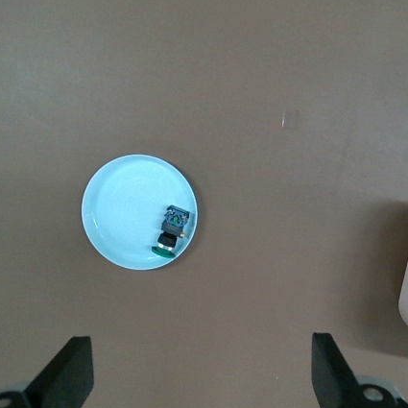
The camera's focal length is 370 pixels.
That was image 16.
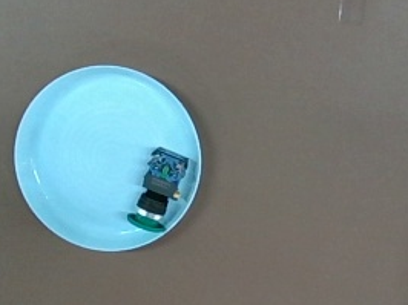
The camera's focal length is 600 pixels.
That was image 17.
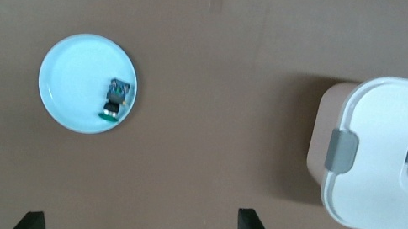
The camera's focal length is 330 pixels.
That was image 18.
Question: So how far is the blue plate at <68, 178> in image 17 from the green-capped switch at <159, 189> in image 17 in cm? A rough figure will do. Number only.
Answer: 10

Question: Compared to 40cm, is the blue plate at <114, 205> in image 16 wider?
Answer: Nope.

